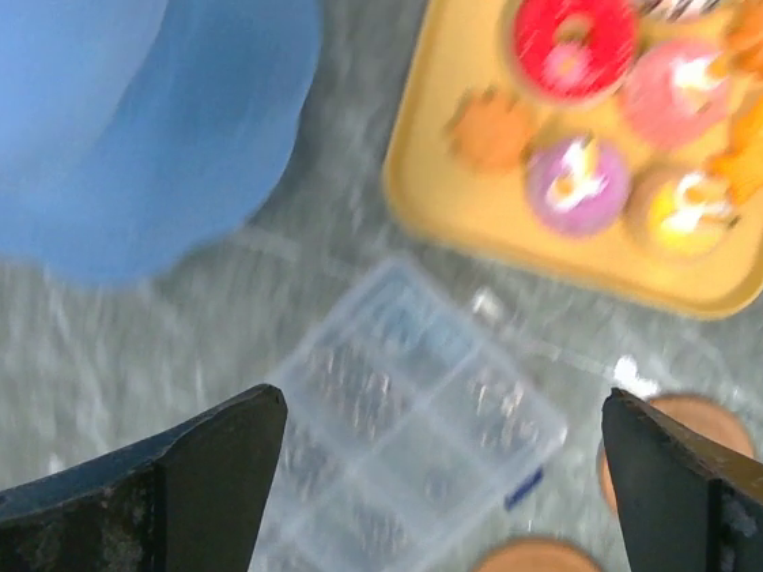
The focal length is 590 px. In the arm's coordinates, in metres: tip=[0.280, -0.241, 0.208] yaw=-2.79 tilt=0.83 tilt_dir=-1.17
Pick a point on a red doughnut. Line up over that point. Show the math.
Red doughnut: pixel (607, 45)
Going straight down, the gripper lands at: (468, 342)
Error right in the picture ≈ 0.068 m
Error up in the picture ≈ 0.152 m
Picture right, in the arm's axes = (cos(yaw), sin(yaw)) = (cos(-2.79), sin(-2.79)) = (-0.939, -0.344)
Picture up, in the arm's axes = (-sin(yaw), cos(yaw)) = (0.344, -0.939)
Move = error right · picture right + error up · picture up = 0.068 · (-0.939, -0.344) + 0.152 · (0.344, -0.939) = (-0.012, -0.166) m
New position = tip + move = (0.280, -0.241) + (-0.012, -0.166) = (0.268, -0.407) m
Length of the move = √((-0.012)² + (-0.166)²) = 0.166 m
Lined up to begin with (within 0.02 m)? 0.166 ≥ 0.02, so no
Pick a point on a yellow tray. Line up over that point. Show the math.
Yellow tray: pixel (463, 207)
Going straight down, the gripper lands at: (468, 342)
Error right in the picture ≈ -0.005 m
Error up in the picture ≈ 0.074 m
Picture right, in the arm's axes = (cos(yaw), sin(yaw)) = (cos(-2.79), sin(-2.79)) = (-0.939, -0.344)
Picture up, in the arm's axes = (-sin(yaw), cos(yaw)) = (0.344, -0.939)
Move = error right · picture right + error up · picture up = -0.005 · (-0.939, -0.344) + 0.074 · (0.344, -0.939) = (0.030, -0.068) m
New position = tip + move = (0.280, -0.241) + (0.030, -0.068) = (0.310, -0.309) m
Length of the move = √(0.030² + (-0.068)²) = 0.074 m
Lined up to begin with (within 0.02 m)? 0.074 ≥ 0.02, so no
